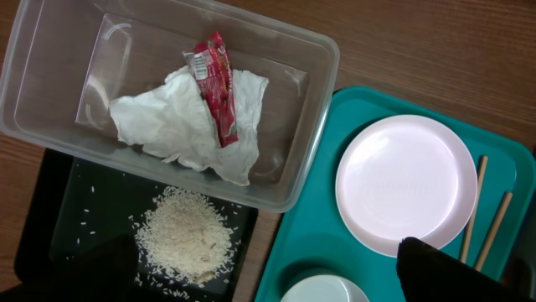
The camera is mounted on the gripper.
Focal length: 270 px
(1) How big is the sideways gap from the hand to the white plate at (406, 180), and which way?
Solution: Right by 18.8 centimeters
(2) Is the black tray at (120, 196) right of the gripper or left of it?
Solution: Left
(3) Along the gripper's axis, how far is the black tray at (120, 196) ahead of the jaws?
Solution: Approximately 23.2 centimeters
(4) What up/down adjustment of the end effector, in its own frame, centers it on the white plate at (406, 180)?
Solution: Down by 12.6 centimeters
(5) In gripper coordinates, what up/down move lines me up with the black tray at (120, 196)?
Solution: Down by 14.4 centimeters
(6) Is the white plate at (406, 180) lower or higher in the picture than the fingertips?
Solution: Higher
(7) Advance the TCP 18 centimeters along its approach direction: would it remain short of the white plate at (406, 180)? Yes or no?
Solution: Yes
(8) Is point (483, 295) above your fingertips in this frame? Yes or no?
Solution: No
